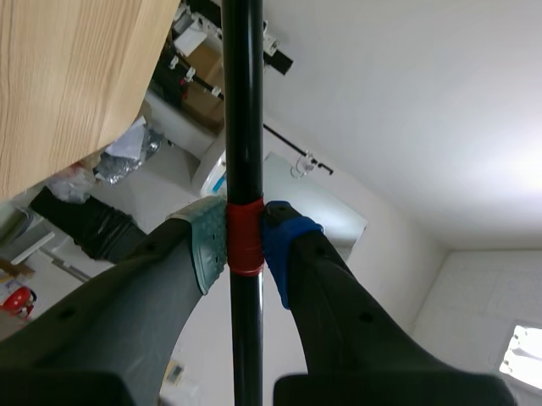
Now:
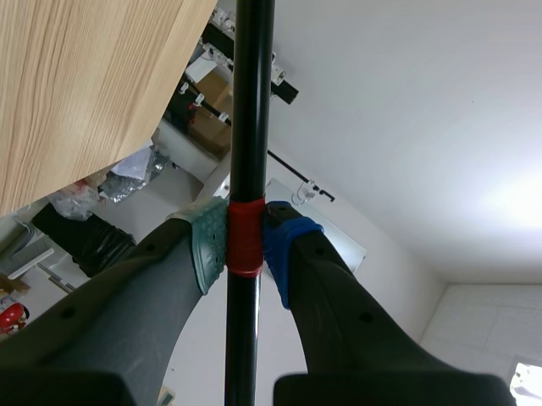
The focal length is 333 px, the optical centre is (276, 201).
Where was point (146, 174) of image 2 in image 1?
[142, 153]
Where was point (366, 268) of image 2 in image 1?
[367, 239]
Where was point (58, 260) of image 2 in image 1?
[60, 243]
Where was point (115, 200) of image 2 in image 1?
[112, 181]
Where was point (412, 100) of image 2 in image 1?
[412, 65]
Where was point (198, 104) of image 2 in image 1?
[190, 79]
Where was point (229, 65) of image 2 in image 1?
[220, 36]
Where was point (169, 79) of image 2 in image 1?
[147, 56]
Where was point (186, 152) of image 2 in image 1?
[181, 129]
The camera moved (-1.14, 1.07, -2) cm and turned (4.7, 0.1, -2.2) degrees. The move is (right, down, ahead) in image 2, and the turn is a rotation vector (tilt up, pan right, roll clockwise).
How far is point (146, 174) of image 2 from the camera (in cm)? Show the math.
Match in image 1: (142, 153)
Lens distortion: small
Corrected for the turn = (142, 153) rotated by (-4.7, -0.1, 2.2) degrees = (144, 176)
Disparity in x = 144 − 146 = -2 px, too small to triangulate
Depth ≈ 202.5 cm
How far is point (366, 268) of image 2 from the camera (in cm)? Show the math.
Match in image 1: (367, 239)
Lens distortion: small
Corrected for the turn = (367, 239) rotated by (-4.7, -0.1, 2.2) degrees = (366, 270)
Disparity in y = 270 − 268 = 2 px, too small to triangulate
Depth ≈ 260.8 cm
